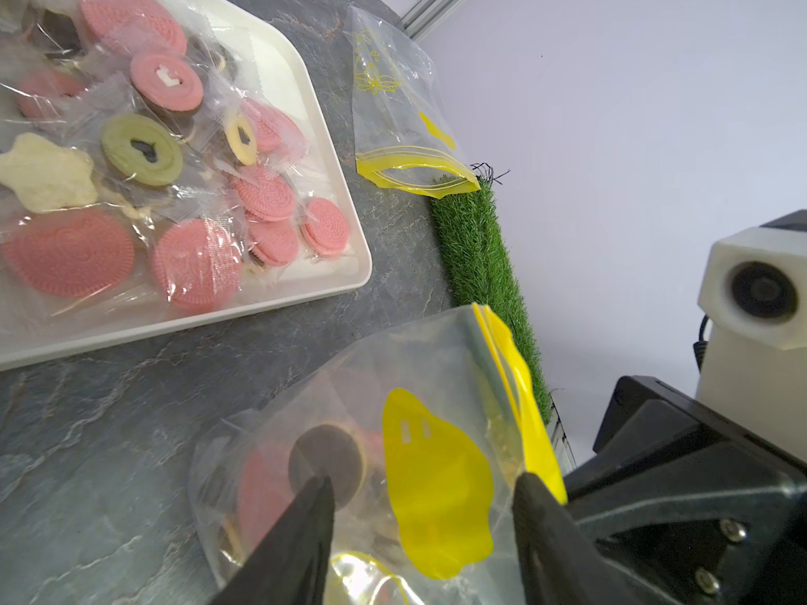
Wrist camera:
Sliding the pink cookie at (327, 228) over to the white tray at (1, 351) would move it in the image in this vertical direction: down.
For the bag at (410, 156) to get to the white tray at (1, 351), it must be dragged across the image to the left.
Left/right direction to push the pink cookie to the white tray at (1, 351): left.
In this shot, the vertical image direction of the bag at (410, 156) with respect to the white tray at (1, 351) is up.
